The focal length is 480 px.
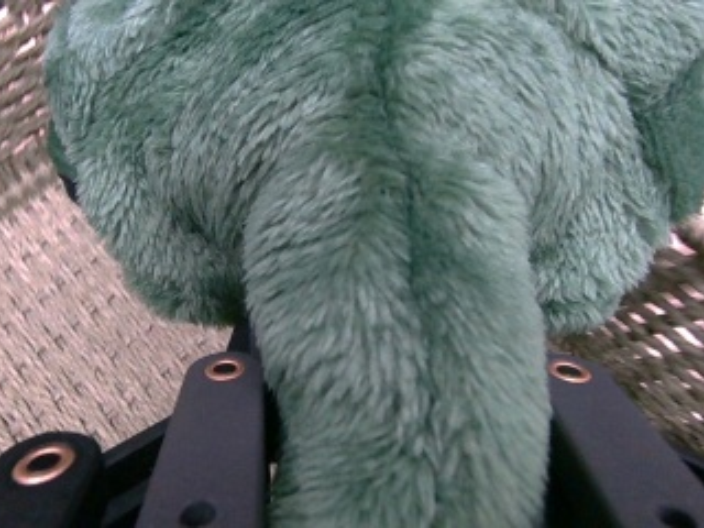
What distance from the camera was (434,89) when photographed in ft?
0.239

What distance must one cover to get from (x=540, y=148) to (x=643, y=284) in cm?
10.3

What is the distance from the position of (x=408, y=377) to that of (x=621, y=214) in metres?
0.055

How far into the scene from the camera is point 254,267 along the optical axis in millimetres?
75

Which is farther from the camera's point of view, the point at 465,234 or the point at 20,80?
the point at 20,80

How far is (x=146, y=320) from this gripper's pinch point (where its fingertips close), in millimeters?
163

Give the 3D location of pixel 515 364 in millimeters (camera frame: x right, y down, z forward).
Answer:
(22, 13, 65)

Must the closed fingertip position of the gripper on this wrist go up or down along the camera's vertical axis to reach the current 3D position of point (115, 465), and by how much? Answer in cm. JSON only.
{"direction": "down", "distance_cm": 2.2}

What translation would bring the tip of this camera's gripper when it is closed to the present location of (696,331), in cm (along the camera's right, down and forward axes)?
(10.3, 1.3, 3.8)

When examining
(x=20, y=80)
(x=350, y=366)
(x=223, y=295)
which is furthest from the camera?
(x=20, y=80)

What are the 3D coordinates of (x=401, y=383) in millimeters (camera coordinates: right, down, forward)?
(6, 16, 64)

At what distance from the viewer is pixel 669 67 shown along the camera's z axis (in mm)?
84

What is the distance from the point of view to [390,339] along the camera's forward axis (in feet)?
0.214

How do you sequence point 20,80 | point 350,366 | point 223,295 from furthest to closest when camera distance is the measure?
point 20,80 > point 223,295 > point 350,366

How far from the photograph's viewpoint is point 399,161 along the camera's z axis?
7.1 centimetres

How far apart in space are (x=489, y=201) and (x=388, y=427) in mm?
35

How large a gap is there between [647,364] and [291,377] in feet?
0.531

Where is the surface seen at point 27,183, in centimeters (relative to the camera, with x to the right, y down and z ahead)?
(-18.7, -4.6, 26.4)

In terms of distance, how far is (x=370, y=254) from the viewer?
6.8cm

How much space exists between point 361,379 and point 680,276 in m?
0.122

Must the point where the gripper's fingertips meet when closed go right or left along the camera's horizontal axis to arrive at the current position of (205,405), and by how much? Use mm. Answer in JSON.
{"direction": "left", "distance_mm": 25}

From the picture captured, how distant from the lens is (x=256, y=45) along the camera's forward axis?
76 mm

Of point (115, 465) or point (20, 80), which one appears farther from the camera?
point (20, 80)

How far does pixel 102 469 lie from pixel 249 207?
1.73 inches

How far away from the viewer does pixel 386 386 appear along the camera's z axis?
6.4cm

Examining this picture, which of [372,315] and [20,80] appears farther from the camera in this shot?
[20,80]

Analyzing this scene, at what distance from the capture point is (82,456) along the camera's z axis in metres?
0.061
